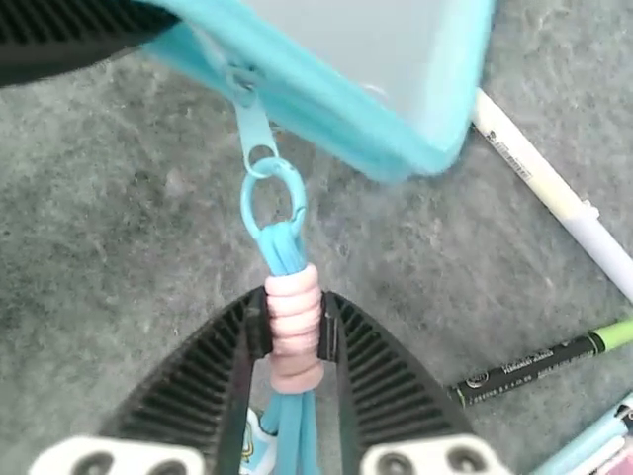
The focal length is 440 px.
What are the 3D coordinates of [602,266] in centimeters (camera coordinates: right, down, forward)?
(12.8, 1.3, 20.7)

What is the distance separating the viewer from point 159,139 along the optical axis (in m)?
0.187

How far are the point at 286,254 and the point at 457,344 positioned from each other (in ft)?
0.355

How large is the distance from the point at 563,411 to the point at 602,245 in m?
0.077

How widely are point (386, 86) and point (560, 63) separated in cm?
8.5

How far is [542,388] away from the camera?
20.4 centimetres

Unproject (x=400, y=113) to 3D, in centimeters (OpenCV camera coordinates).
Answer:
(3.3, -5.5, 19.6)

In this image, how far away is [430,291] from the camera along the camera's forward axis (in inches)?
7.82

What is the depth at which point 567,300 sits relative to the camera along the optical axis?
0.674 ft

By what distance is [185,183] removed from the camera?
0.188 m

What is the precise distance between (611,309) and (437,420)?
166 mm

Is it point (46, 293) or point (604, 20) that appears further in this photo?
point (604, 20)

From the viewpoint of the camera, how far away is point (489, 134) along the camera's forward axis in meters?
0.200

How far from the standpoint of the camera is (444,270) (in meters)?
0.199

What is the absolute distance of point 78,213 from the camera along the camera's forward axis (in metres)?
0.184
